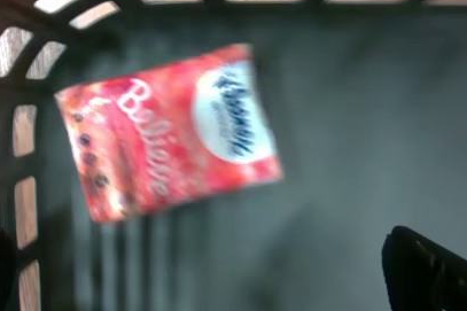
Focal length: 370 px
How far left/right must the TCP travel to sit in line with the snack bag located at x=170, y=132?
left 1.2 cm
How much more forward travel do the fingers need to be level with the snack bag?
6.5 cm
For the basket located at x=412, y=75, what's the left/right correction for the gripper?
right 9.2 cm
What forward advance puts the fingertips level with the basket?
8.2 cm
